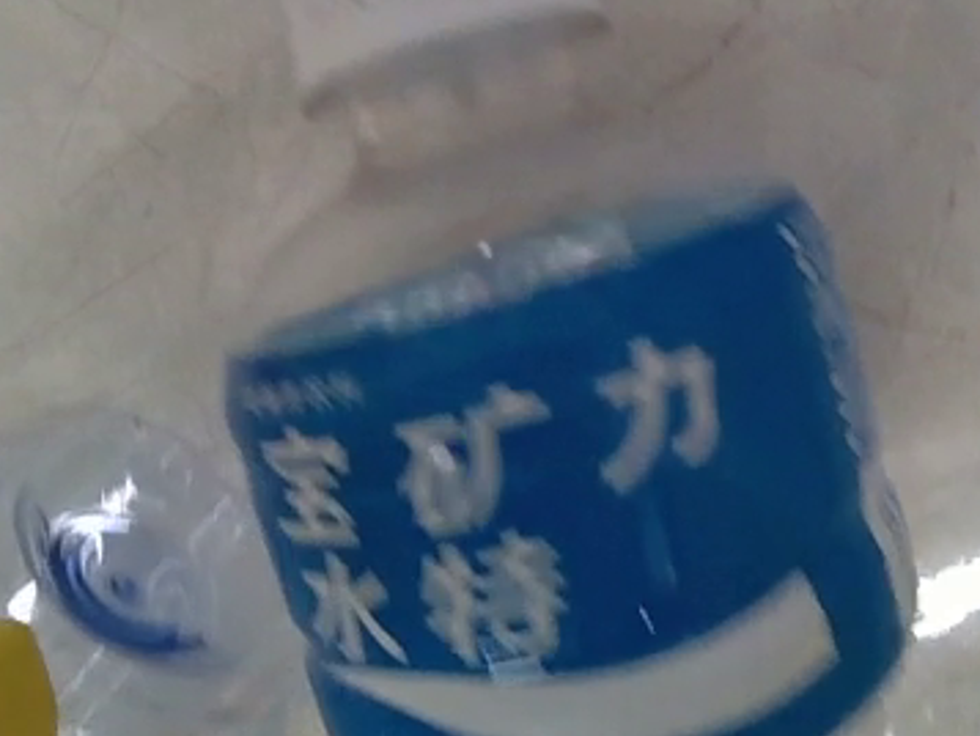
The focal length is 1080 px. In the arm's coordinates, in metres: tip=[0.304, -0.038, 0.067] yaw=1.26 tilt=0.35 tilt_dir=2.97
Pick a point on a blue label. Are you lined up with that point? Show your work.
Blue label: at (572, 567)
Where the gripper would land: (581, 665)
Offset right in the picture ≈ -0.001 m
Offset up in the picture ≈ 0.009 m
Picture right, in the arm's axes = (cos(yaw), sin(yaw)) = (cos(1.26), sin(1.26)) = (0.306, 0.952)
Picture up, in the arm's axes = (-sin(yaw), cos(yaw)) = (-0.952, 0.306)
Move = offset right × picture right + offset up × picture up = -0.001 × (0.306, 0.952) + 0.009 × (-0.952, 0.306) = (-0.009, 0.002) m
Target = tip + move = (0.304, -0.038) + (-0.009, 0.002) = (0.295, -0.036) m
Distance to move = √((-0.009)² + 0.002²) = 0.009 m
Lined up (within 0.02 m)? 0.009 < 0.02, so yes
